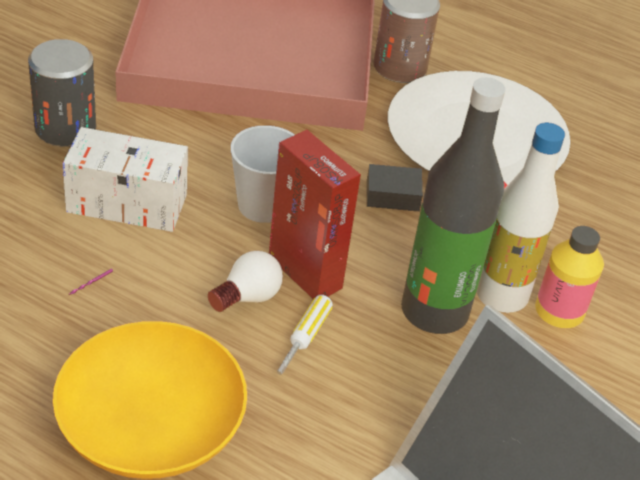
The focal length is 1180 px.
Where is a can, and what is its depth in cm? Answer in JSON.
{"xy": [405, 39], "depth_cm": 152.7}
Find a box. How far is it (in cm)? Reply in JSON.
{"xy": [125, 179], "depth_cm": 129.3}
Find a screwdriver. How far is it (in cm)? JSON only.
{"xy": [307, 327], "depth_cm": 122.7}
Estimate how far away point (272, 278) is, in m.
1.241
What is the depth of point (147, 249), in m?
1.313
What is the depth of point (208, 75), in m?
1.546
